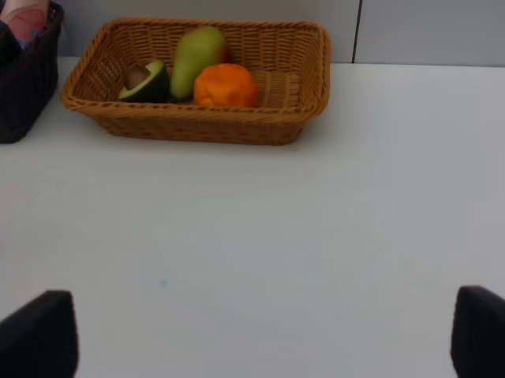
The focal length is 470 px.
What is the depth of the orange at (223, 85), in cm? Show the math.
Actual span ≈ 7.2 cm
Edge pixels: (194, 85), (256, 85)
Span in pixels = 256 - 194 = 62 px
Distance = focal length · actual span / span in pixels = 470 · 7.2 / 62 = 54.6 cm
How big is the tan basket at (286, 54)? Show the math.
Actual span ≈ 29.5 cm
Edge pixels: (68, 78), (329, 84)
Span in pixels = √((329 - 68)² + (84 - 78)²) = 261 px
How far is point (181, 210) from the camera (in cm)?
49.6
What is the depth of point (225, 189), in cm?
51.6
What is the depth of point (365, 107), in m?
0.610
